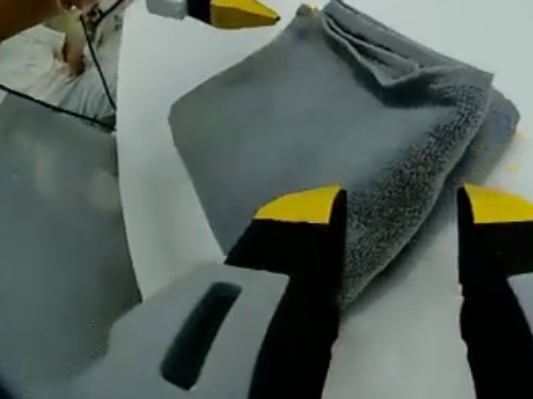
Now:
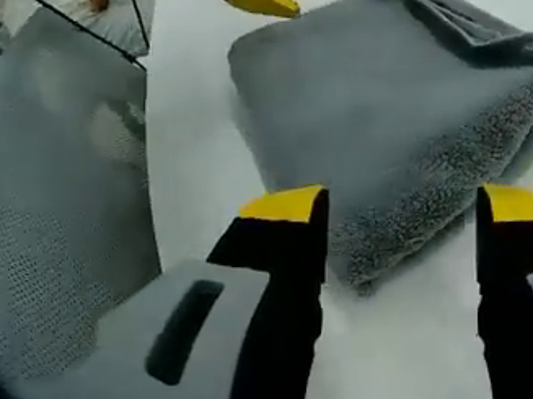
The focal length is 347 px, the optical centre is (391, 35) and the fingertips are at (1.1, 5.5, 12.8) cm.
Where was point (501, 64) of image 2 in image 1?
[411, 104]
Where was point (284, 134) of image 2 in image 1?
[230, 190]
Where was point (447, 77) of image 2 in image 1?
[364, 120]
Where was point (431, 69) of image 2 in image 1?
[352, 110]
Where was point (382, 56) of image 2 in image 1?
[309, 99]
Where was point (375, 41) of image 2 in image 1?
[301, 84]
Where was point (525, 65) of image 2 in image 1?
[434, 106]
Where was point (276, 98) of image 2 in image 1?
[218, 154]
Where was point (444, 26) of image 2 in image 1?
[358, 65]
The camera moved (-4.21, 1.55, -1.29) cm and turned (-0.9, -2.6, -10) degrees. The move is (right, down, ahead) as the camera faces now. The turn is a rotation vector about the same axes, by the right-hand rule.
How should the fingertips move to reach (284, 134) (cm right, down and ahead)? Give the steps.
Match in image 1: (230, 190)
Lens distortion: too large to triangulate
Depth ≈ 18.2 cm
Right of the camera ≈ -6.0 cm
Down from the camera ≈ 5.5 cm
From the fingertips = (right, down, depth) - fingertips = (-6.0, 5.5, 18.2) - (1.1, 5.5, 12.8) = (-7.1, 0.0, 5.4) cm
Would closing now pinch that exact spot? no
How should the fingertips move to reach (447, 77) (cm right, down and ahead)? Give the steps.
Match in image 1: (364, 120)
Lens distortion: small
Corrected for the turn = (364, 120) rotated by (0.9, 2.6, 10) degrees = (366, 109)
Shift in x = 366 - 447 = -81 px
Pixels from centre = 366 - 391 = -25 px
Depth = (focal length * move right - pixels from centre * move ahead) / shift = (347 * (-4.21) - (-25) * (-1.29)) / (-81) = (-1460.87 - 32.25) / (-81) = -1493.12 / (-81) = 18.4 cm
Right of the camera = (x - centre x) * depth / focal length = (447 - 391) * 18.4 / 347 = 3.0 cm
Down from the camera = (y - centre y) * depth / focal length = (77 - 35) * 18.4 / 347 = 2.2 cm
From the fingertips = (right, down, depth) - fingertips = (3.0, 2.2, 18.4) - (1.1, 5.5, 12.8) = (1.9, -3.3, 5.6) cm
Would closing now pinch that exact spot? no
